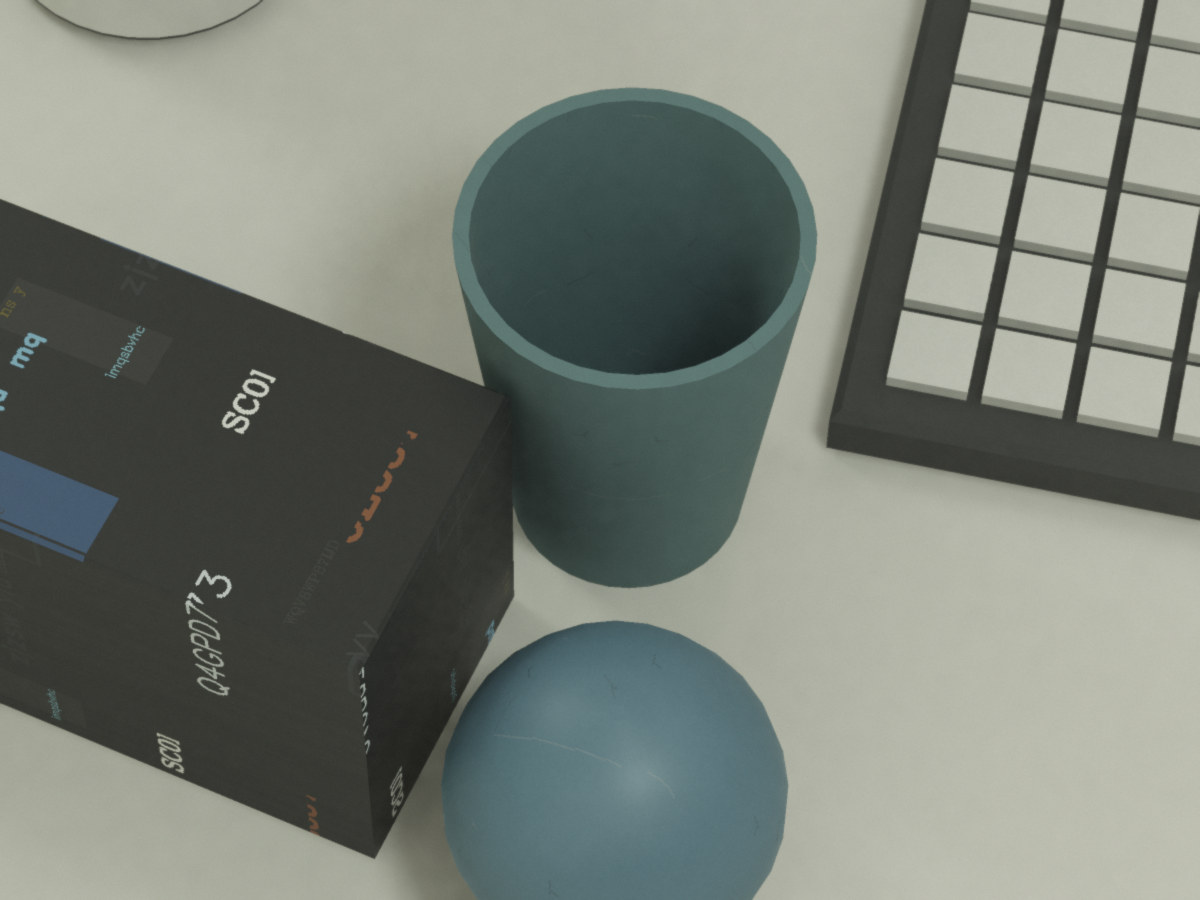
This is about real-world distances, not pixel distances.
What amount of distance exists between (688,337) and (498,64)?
3.79 inches

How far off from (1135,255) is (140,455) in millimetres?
215

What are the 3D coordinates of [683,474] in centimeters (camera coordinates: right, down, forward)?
(1.5, 0.5, 76.7)

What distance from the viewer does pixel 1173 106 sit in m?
0.852

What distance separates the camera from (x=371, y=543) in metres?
0.729

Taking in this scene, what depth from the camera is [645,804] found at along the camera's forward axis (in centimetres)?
72.1

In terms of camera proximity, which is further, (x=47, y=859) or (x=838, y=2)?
(x=838, y=2)

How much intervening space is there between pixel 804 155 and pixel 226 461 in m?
0.179

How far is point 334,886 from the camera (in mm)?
777

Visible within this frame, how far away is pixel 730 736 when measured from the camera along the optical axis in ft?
2.400

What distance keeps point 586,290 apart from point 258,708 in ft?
0.369

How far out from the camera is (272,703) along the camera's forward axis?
74.2cm

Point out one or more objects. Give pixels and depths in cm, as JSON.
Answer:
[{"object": "ball", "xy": [614, 773], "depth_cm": 72.2}]

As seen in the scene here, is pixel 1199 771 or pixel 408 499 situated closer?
pixel 408 499

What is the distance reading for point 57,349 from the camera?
75.0 centimetres

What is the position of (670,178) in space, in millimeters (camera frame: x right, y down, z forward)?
(13, -51, 778)

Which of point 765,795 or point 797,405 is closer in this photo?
point 765,795

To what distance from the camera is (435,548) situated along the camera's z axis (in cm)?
73.5
